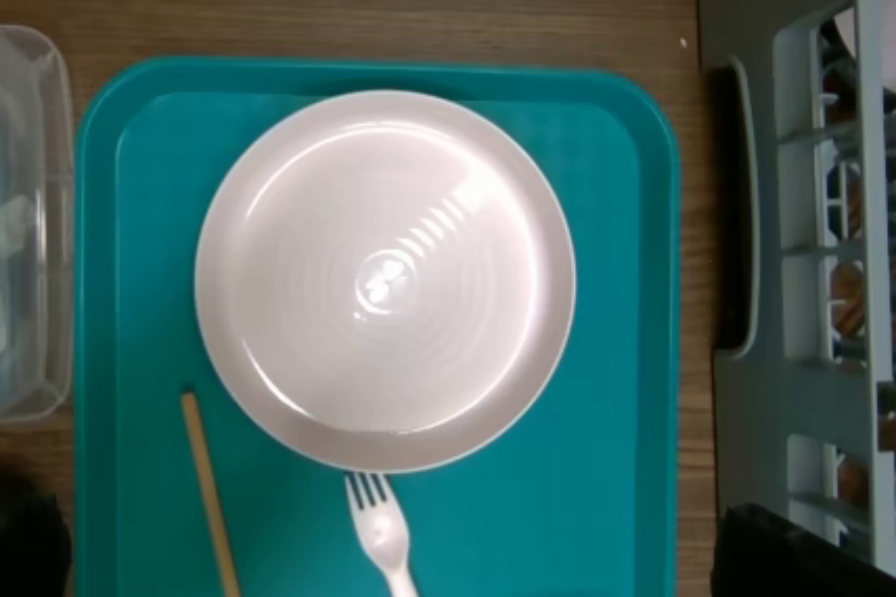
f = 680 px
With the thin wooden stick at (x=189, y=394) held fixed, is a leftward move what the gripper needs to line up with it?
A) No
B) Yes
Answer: B
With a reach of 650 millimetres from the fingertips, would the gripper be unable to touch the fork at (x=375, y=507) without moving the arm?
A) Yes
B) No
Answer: B
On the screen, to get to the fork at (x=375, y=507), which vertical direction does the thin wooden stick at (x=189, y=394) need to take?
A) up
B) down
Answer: B
